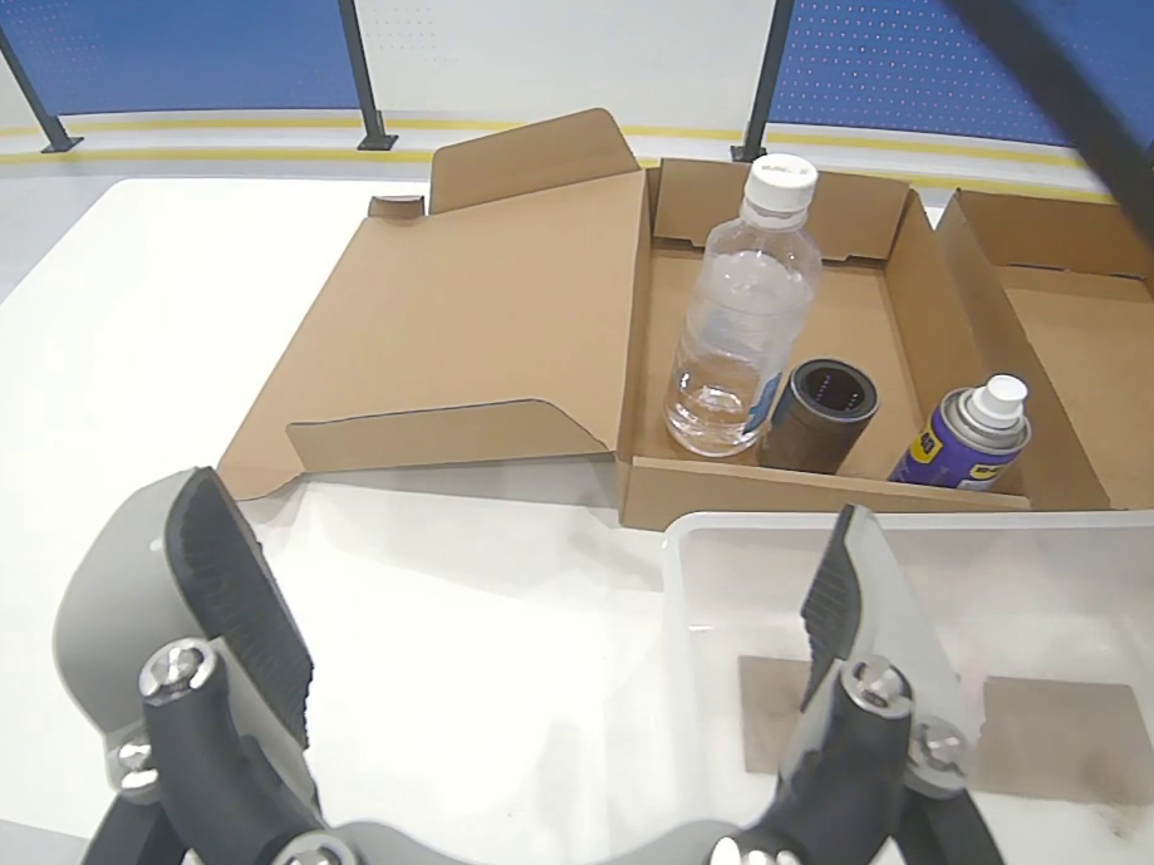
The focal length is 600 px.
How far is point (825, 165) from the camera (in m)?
2.146
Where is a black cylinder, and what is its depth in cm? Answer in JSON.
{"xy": [821, 413], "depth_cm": 32.9}
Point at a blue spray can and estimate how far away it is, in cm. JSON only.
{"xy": [967, 441], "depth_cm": 28.8}
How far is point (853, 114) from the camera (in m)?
2.148
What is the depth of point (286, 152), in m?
2.393
